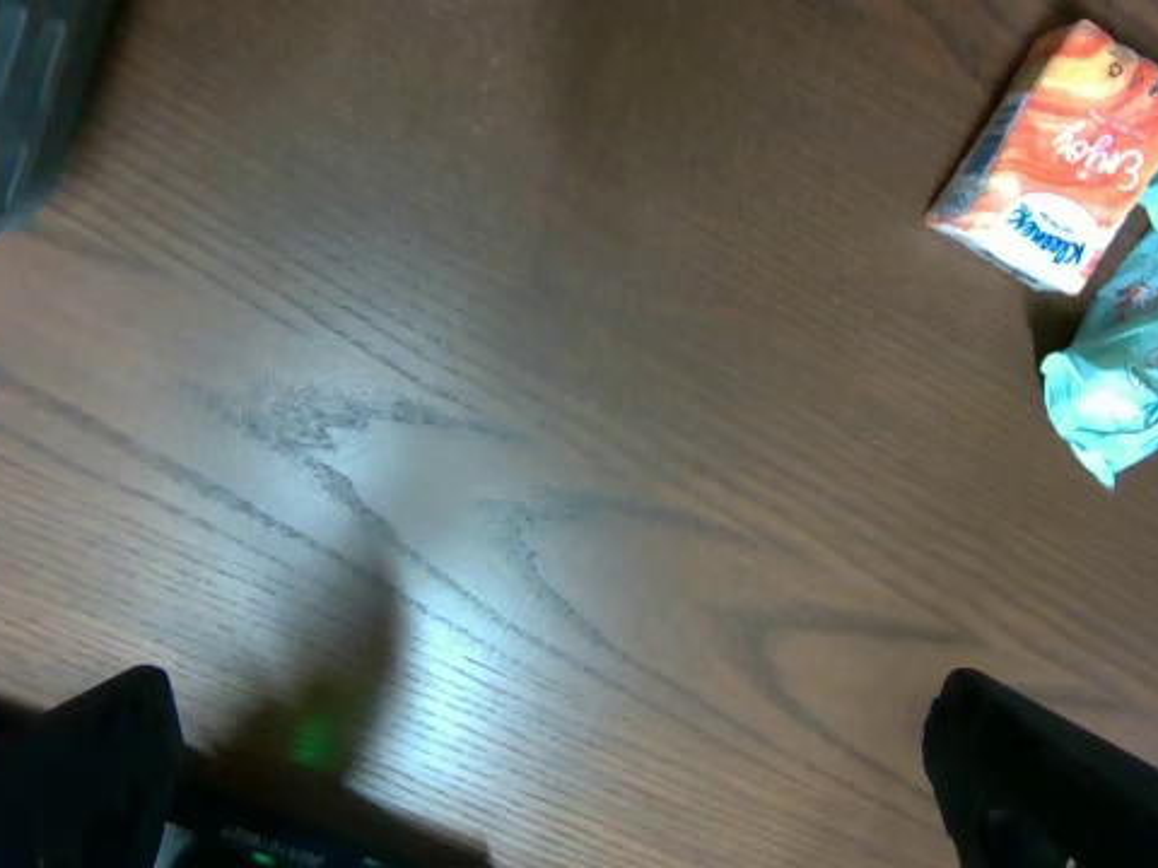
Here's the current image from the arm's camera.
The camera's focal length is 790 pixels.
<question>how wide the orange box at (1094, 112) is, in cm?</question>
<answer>It's about 5.4 centimetres across.</answer>
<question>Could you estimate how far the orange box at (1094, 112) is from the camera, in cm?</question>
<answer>The camera is 25.2 centimetres from the orange box at (1094, 112).</answer>
